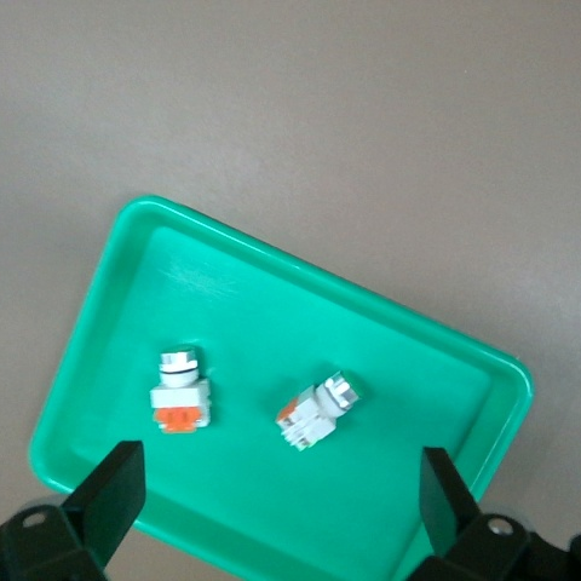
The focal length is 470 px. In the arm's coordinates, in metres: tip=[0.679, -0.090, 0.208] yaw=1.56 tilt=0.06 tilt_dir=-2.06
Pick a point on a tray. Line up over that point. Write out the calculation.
Tray: at (258, 507)
Going straight down, the gripper lands at: (313, 357)
Gap right in the picture ≈ -0.050 m
Gap up in the picture ≈ -0.129 m
Picture right, in the arm's axes = (cos(yaw), sin(yaw)) = (cos(1.56), sin(1.56)) = (0.011, 1.000)
Picture up, in the arm's axes = (-sin(yaw), cos(yaw)) = (-1.000, 0.011)
Move = gap right * picture right + gap up * picture up = -0.050 * (0.011, 1.000) + (-0.129) * (-1.000, 0.011) = (0.128, -0.051) m
Goal = tip + move = (0.679, -0.090) + (0.128, -0.051) = (0.807, -0.141) m
Distance to move = sqrt(0.128^2 + (-0.051)^2) = 0.138 m
Lined up already (within 0.02 m)? 0.138 >= 0.02, so no
